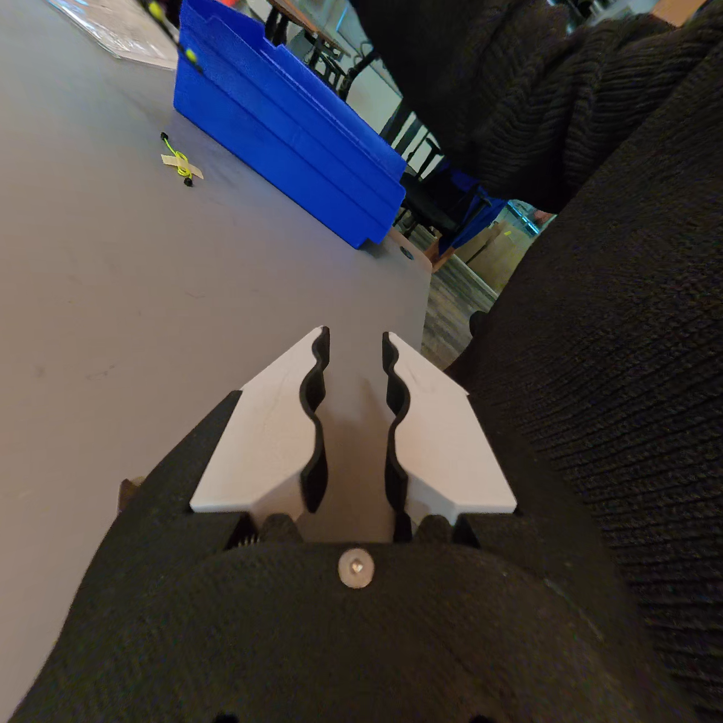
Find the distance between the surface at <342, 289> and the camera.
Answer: 34.3 centimetres.
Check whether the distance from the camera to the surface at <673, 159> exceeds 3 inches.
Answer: Yes.
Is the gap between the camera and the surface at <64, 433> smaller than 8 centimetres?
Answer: No.
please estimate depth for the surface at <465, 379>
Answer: 27.3 centimetres.
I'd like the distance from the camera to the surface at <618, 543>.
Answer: 12.9 centimetres.
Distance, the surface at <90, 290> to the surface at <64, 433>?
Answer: 8.7 centimetres.
